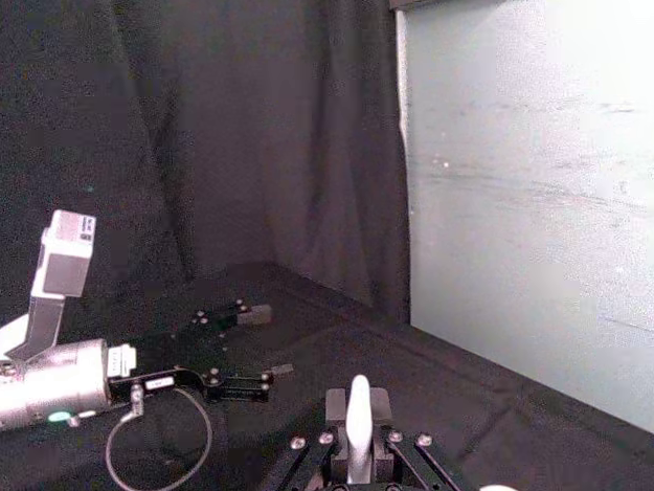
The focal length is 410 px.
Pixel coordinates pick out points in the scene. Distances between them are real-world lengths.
Query: Distance of pixel (458, 293) relative to pixel (396, 116)?
Result: 0.401m
Query: Distance of pixel (341, 261) relative to pixel (280, 103)?
Result: 0.373m
Query: Distance of pixel (446, 43) relative to pixel (10, 304)?
Result: 0.892m
Query: Camera-to-pixel (341, 261) range?
Result: 0.961m
Query: distance from camera to pixel (10, 304)?
Result: 0.686m
Query: Let me know the depth of pixel (280, 103).
Result: 0.800m
Query: Give the depth of pixel (396, 116) relative to the camera.
Result: 0.848m
Query: What's the range from the camera to pixel (458, 293)?
Result: 0.897m
